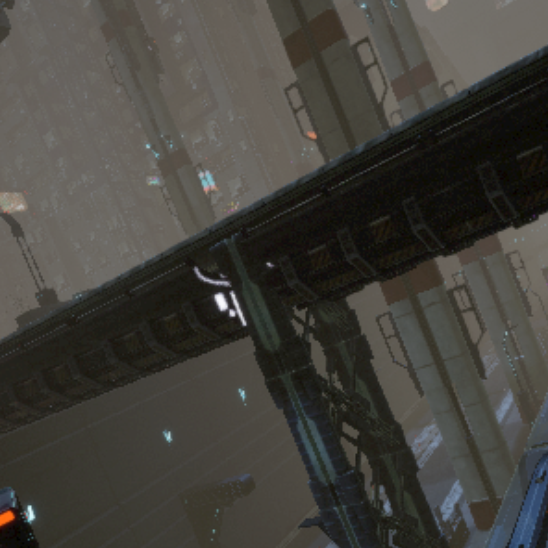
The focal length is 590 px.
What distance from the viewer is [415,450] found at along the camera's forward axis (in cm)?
3315

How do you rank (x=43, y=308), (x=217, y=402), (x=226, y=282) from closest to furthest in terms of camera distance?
1. (x=226, y=282)
2. (x=43, y=308)
3. (x=217, y=402)

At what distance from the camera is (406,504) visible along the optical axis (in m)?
14.1

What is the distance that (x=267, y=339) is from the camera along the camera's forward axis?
12.2 m

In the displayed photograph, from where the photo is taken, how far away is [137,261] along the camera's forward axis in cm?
6906

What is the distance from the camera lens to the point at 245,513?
89.1ft

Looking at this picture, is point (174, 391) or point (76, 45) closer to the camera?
point (174, 391)

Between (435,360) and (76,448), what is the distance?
528 inches

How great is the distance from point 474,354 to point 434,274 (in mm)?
3162

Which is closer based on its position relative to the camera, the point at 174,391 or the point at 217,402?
the point at 174,391

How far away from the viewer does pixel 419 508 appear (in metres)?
13.7

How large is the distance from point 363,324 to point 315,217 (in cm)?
3355

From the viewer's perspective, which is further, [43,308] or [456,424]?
[43,308]

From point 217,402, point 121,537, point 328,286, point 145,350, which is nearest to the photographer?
point 328,286

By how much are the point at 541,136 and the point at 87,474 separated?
782 inches

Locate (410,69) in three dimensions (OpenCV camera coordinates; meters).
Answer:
(7.02, -10.11, 29.95)

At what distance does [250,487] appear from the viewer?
22.9 metres

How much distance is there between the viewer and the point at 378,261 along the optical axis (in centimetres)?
1051

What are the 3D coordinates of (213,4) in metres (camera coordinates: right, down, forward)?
(-5.55, -27.48, 65.38)

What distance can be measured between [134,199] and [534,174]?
58.6 m

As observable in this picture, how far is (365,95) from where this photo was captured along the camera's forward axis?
20678mm

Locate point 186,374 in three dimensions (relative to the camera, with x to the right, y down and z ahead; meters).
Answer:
(-3.82, 4.75, 27.67)

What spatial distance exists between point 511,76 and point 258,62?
48846 millimetres
